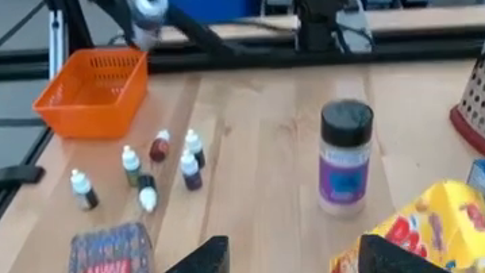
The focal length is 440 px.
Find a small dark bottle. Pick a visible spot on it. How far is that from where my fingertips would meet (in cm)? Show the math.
Where the fingertips would meet: at (293, 252), depth ≈ 10.9 cm
Small dark bottle: at (189, 169), depth ≈ 46.6 cm
Ahead = object depth - fingertip depth = 46.6 - 10.9 = 35.7 cm
Right of the fingertips ≈ -7.6 cm
Down from the fingertips ≈ -2.8 cm
Distance = √(ahead² + right² + down²) = √(35.7² + (-7.6)² + (-2.8)²) = 36.6 cm
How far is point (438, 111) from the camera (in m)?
0.55
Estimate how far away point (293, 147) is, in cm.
52.2
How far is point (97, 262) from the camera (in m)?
0.36
